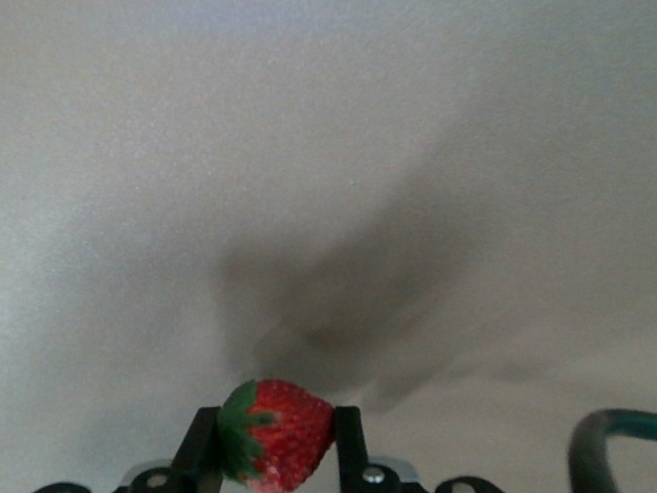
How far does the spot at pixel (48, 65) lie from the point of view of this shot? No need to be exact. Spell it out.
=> fourteen centimetres
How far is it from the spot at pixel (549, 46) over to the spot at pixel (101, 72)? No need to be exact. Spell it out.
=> twelve centimetres
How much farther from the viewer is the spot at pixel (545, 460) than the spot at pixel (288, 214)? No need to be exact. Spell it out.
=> three centimetres
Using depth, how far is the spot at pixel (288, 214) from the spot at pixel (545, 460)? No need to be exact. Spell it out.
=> thirteen centimetres
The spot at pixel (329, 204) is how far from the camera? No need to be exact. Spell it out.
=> fifteen centimetres
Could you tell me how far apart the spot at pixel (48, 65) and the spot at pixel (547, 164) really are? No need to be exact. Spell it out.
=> fourteen centimetres
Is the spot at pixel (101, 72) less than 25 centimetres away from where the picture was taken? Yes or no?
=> yes
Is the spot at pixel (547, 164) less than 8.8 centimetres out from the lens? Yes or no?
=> no
